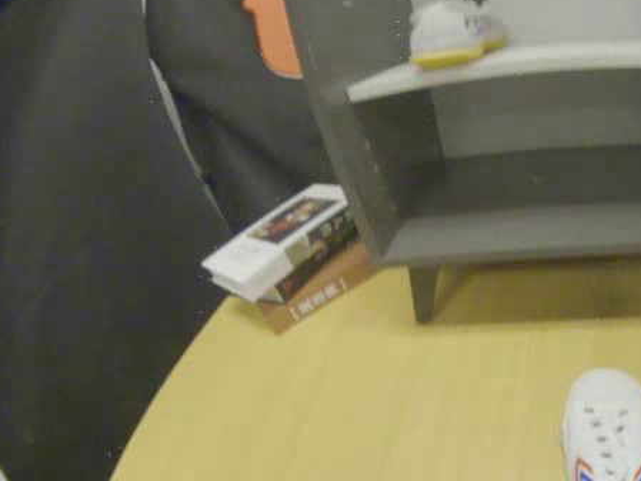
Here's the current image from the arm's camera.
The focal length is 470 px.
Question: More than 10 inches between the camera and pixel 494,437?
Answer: Yep.

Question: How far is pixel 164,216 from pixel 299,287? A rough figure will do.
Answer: About 17 inches.

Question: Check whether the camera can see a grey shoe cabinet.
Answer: Yep.

